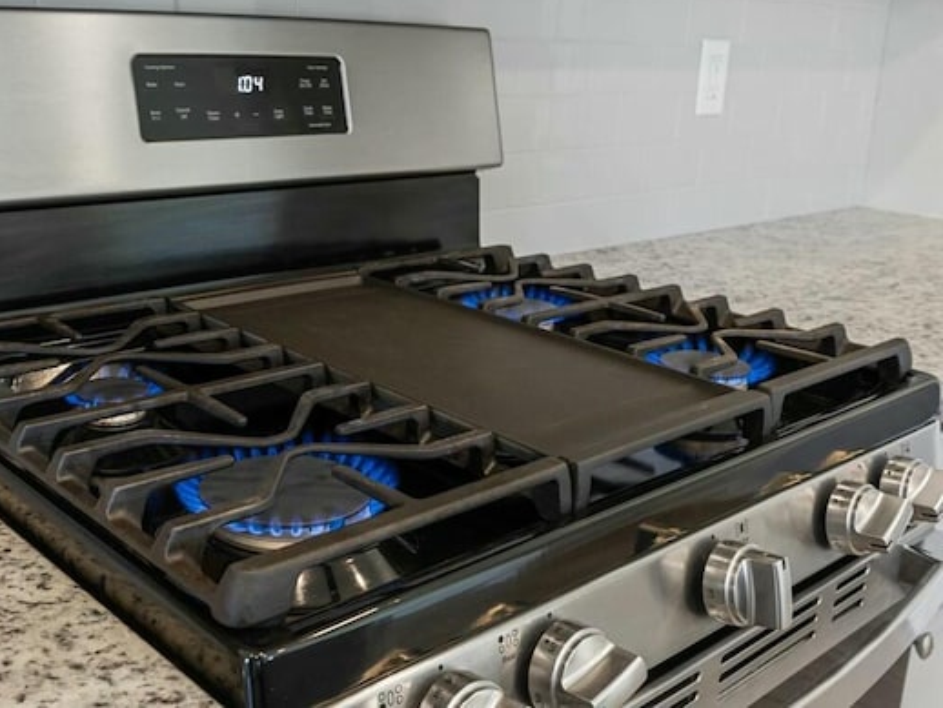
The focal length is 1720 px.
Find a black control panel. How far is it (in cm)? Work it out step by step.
Location: (237, 97)
Opposite edges: (135, 95), (343, 97)
Span in pixels = √((343 − 135)² + (97 − 95)²) = 208 px
Physical span ≈ 18.9 cm
Distance = focal length × physical span ÷ span in pixels = 1720 × 18.9 ÷ 208 = 156.3 cm
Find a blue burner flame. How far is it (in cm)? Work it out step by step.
Location: (297, 523)
Opposite edges: (179, 501), (397, 479)
Span in pixels = √((397 − 179)² + (501 − 479)²) = 219 px
Physical span ≈ 14.4 cm
Distance = focal length × physical span ÷ span in pixels = 1720 × 14.4 ÷ 219 = 113.1 cm
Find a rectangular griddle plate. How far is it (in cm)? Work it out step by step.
Location: (485, 366)
Opposite edges: (184, 301), (763, 415)
Span in pixels = √((763 − 184)² + (415 − 301)²) = 590 px
Physical span ≈ 46.7 cm
Distance = focal length × physical span ÷ span in pixels = 1720 × 46.7 ÷ 590 = 136.1 cm
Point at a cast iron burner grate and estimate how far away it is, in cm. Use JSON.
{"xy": [233, 457], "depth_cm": 119.0}
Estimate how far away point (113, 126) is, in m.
1.478
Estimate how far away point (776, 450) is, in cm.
126.7
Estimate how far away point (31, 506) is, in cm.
112.0
